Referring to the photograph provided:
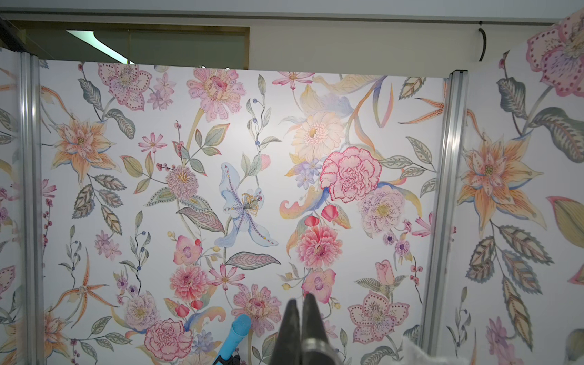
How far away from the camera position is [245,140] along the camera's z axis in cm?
65.8

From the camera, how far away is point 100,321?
0.749 m

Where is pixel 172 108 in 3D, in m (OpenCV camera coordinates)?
(-0.343, -0.199, 0.673)

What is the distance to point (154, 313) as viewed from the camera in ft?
2.379

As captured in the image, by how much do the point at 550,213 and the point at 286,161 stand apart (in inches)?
20.61

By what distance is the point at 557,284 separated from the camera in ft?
1.086

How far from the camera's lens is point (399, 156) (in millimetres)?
619

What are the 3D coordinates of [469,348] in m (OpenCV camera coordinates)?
(0.390, 0.341, 0.499)

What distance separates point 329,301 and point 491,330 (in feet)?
1.188

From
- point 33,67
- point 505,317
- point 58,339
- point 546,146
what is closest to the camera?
point 546,146

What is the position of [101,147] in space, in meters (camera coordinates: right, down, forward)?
(-0.572, -0.098, 0.706)

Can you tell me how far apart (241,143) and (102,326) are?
2.337 feet

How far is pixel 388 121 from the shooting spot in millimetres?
614

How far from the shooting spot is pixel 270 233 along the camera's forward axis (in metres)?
0.670

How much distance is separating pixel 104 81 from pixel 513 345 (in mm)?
1121

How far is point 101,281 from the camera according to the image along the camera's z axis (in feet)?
2.423

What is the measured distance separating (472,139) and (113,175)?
0.980 metres

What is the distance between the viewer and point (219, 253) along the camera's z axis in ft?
2.263

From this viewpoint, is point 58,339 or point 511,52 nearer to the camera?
point 511,52

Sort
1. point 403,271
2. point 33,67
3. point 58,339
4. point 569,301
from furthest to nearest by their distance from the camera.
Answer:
point 58,339
point 33,67
point 403,271
point 569,301

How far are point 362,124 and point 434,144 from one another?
19.7 cm
